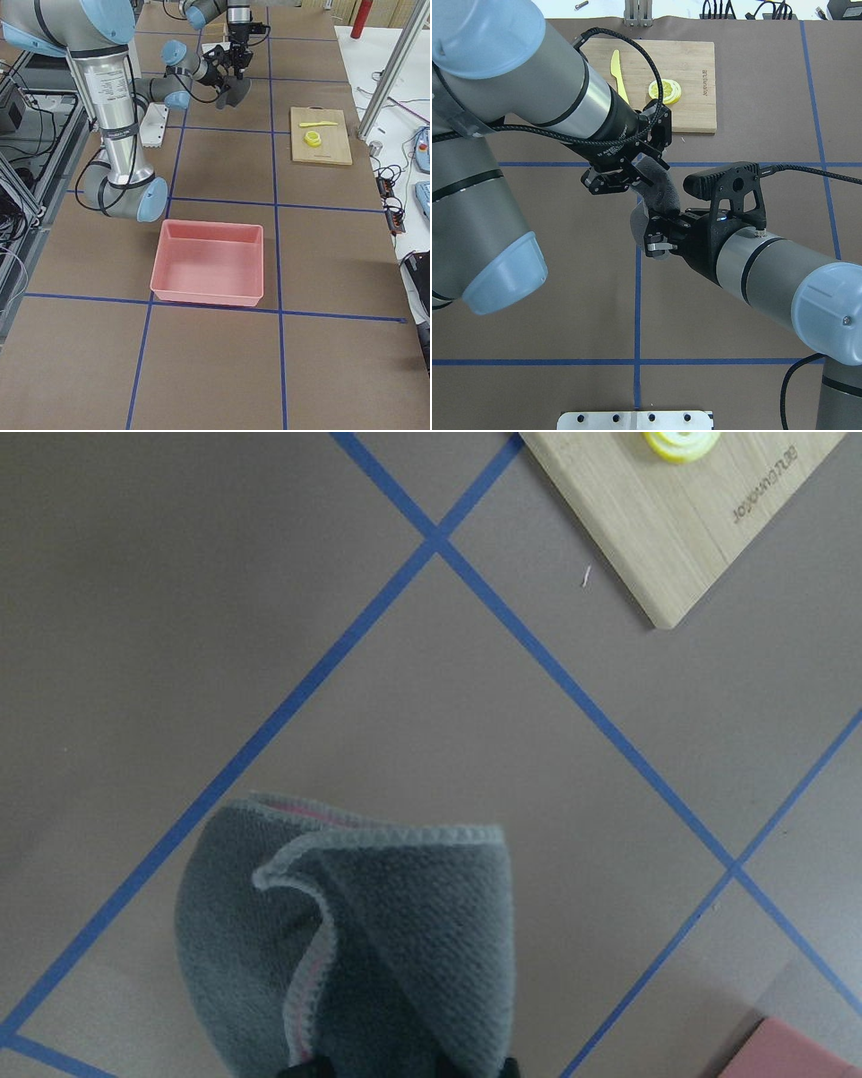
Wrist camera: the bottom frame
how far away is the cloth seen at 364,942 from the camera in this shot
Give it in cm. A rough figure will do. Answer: approximately 16 cm
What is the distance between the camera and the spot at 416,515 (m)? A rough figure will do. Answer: approximately 0.37 m
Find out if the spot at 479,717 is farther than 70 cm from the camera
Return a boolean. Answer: false
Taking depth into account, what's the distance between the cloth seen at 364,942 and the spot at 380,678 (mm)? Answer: approximately 254 mm
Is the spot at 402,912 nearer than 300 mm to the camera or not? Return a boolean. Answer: true
